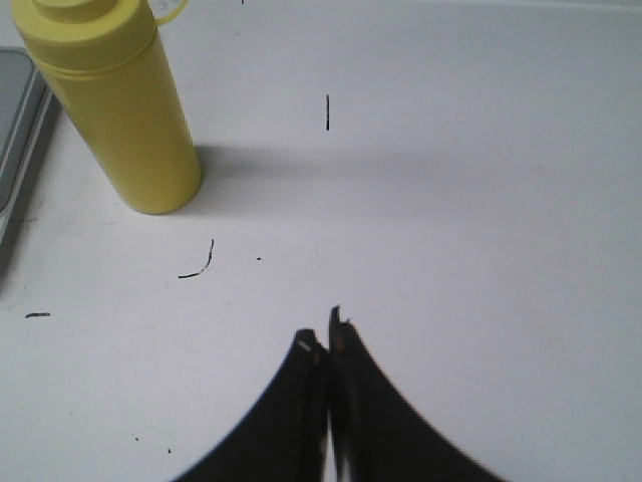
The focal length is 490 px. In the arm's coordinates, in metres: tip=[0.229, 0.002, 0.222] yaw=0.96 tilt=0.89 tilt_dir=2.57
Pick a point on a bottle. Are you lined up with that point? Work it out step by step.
Bottle: pixel (96, 50)
Spot straight below the gripper: (346, 455)
Gap right in the image: about -0.105 m
Gap up in the image: about 0.159 m
Image right, in the arm's axes = (cos(yaw), sin(yaw)) = (cos(0.96), sin(0.96)) = (0.574, 0.819)
Image up, in the arm's axes = (-sin(yaw), cos(yaw)) = (-0.819, 0.574)
Move = gap right * image right + gap up * image up = -0.105 * (0.574, 0.819) + 0.159 * (-0.819, 0.574) = (-0.190, 0.005) m
Target = tip + move = (0.229, 0.002) + (-0.190, 0.005) = (0.039, 0.007) m
Distance to move = sqrt((-0.190)^2 + 0.005^2) = 0.190 m
Lined up (within 0.02 m)? 0.190 >= 0.02, so no
